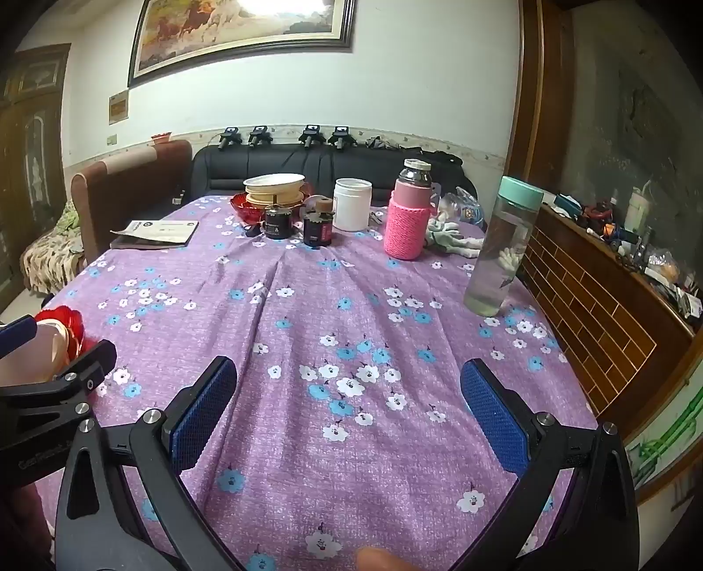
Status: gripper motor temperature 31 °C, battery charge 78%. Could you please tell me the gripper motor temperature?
31 °C.
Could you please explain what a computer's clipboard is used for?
It temporarily holds copied or cut content so that it can be pasted elsewhere.
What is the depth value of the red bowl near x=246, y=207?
61.7 cm
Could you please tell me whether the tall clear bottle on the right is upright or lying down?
It is upright.
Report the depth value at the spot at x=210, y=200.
73.9 cm
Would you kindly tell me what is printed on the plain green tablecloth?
The tablecloth is actually purple rather than plain green, and it is printed with white and blue flowers.
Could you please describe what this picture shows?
A gripper is held over a table with a floral cloth, on which there are bottles, jars and stacked dishes, with a dark sofa and a framed painting behind it.
